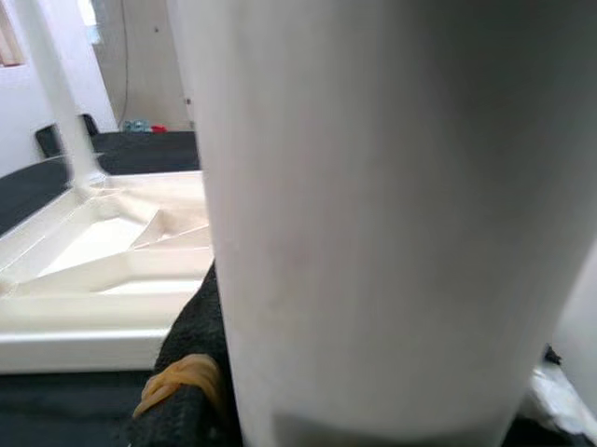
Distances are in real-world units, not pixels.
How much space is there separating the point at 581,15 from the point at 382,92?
25mm

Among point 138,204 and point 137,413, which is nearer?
point 137,413

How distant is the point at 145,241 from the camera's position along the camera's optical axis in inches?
16.00

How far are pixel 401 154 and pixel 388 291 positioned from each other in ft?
0.064

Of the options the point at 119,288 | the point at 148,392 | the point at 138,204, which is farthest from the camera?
the point at 138,204

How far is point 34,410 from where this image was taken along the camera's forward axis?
245 millimetres

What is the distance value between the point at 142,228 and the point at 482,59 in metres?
0.452

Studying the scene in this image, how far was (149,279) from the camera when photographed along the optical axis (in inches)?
13.67

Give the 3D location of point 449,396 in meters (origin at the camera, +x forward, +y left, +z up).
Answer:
(0.062, -0.025, -0.029)

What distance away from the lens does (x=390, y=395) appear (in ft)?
0.203

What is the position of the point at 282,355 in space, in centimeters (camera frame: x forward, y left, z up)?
(6.3, 0.3, -2.2)

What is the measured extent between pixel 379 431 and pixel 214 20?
71 mm

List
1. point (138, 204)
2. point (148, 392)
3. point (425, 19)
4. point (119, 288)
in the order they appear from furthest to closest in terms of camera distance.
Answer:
point (138, 204), point (119, 288), point (148, 392), point (425, 19)

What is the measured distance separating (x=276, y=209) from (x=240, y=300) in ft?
0.062

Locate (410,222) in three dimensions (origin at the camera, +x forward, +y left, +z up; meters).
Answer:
(0.051, -0.015, 0.000)

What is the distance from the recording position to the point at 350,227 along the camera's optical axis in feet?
0.172

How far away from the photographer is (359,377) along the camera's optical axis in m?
0.061

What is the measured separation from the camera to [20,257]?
0.377m

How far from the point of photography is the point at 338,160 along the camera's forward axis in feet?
0.166

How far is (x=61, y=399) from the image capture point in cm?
25.2

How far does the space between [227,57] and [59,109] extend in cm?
54.9

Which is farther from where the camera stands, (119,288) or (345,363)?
(119,288)

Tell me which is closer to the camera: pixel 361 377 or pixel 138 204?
pixel 361 377
